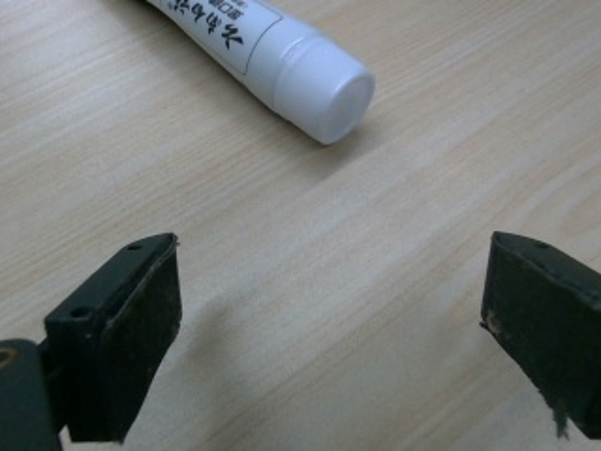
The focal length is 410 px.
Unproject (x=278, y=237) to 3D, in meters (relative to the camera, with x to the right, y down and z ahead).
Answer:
(-0.007, 0.004, 0.126)

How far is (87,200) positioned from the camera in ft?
0.44

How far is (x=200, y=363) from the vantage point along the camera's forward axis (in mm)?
111

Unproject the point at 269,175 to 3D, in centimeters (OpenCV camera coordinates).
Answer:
(-1.0, -1.7, 13.6)

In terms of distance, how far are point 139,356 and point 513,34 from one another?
0.18 m

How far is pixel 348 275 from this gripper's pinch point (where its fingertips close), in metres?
0.01

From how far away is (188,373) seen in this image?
11.0 centimetres

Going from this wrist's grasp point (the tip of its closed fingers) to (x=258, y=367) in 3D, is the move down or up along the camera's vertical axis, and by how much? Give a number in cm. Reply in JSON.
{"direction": "down", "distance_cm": 3.1}

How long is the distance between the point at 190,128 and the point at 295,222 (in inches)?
2.10

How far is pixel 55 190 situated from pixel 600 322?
0.488ft

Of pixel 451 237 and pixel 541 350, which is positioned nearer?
pixel 541 350

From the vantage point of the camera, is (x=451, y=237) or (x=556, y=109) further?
(x=556, y=109)

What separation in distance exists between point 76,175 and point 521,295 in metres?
0.14

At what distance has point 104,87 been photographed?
6.09 inches

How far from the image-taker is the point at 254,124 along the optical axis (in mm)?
146

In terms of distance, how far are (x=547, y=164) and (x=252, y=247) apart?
0.336 ft

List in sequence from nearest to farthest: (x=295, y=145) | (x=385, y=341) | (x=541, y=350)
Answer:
(x=541, y=350) < (x=385, y=341) < (x=295, y=145)

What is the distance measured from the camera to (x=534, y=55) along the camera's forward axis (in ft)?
0.52

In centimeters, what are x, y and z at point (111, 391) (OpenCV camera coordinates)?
(-3.0, 2.6, 6.4)

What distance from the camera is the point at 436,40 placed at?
6.41 inches

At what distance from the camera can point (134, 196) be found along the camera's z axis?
0.13m

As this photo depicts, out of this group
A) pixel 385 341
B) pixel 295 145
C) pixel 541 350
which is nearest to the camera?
pixel 541 350

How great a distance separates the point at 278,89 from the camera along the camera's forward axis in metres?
0.13

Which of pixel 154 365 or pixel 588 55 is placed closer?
pixel 154 365

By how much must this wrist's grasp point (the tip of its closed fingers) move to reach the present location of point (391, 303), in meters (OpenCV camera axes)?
(0.017, 0.015, 0.004)

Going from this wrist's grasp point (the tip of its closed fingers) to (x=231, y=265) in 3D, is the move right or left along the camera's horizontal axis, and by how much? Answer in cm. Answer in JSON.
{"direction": "left", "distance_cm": 3.0}

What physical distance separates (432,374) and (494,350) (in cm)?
1.9
